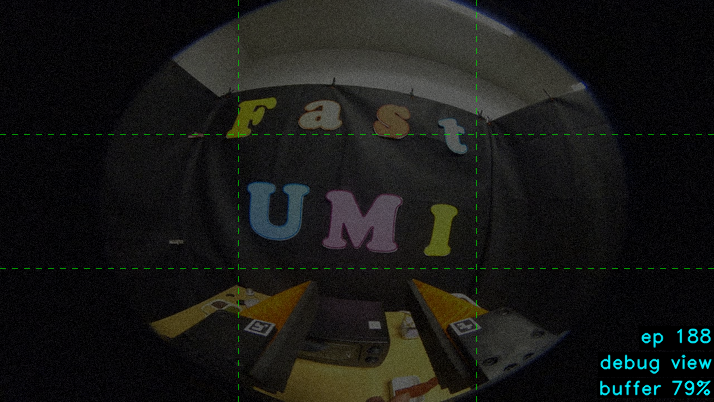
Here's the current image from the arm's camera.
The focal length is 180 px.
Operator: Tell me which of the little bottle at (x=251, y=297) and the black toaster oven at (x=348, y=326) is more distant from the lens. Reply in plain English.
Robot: The little bottle is further away.
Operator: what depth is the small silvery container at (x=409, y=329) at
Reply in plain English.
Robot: It's 48.1 cm away.
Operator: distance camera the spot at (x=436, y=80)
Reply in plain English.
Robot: 94.7 cm, roughly.
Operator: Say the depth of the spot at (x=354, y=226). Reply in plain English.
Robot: Close to 81.8 cm.
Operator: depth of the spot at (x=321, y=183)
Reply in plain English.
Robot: Somewhere near 82.2 cm.
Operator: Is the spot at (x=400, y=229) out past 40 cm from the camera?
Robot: yes
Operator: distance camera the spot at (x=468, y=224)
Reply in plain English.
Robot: Roughly 85.7 cm from the viewpoint.
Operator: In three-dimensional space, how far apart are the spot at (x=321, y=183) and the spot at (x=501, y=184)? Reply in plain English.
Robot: 102.9 cm or so.
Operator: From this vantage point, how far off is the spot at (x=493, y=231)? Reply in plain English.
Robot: 84.5 cm or so.
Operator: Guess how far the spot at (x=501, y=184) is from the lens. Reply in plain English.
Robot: The depth is 85.9 cm.
